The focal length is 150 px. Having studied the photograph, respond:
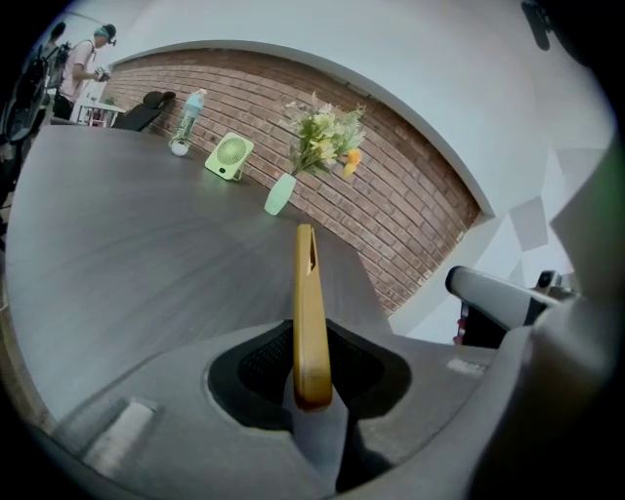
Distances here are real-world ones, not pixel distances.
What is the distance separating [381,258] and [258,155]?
855 millimetres

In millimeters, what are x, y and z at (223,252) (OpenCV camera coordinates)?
(-125, 7, 193)

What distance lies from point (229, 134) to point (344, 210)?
601 mm

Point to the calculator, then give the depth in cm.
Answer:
(308, 293), 10.3 cm

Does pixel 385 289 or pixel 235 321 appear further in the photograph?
pixel 385 289

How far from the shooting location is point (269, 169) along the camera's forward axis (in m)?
0.69

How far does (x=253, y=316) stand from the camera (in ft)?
0.47

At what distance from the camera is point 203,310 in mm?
115

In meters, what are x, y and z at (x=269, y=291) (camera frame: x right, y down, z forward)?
(-0.056, 0.058, 0.189)

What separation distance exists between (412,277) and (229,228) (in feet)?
3.13

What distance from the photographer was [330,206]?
2.344ft

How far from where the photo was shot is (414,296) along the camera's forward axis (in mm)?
800

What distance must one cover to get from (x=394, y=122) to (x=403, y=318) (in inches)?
43.19

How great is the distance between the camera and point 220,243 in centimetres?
20.2

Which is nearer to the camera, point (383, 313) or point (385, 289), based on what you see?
point (383, 313)

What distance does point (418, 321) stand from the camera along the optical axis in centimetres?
67.2

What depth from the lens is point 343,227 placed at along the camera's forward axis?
73.8cm

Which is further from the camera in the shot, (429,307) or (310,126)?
(429,307)
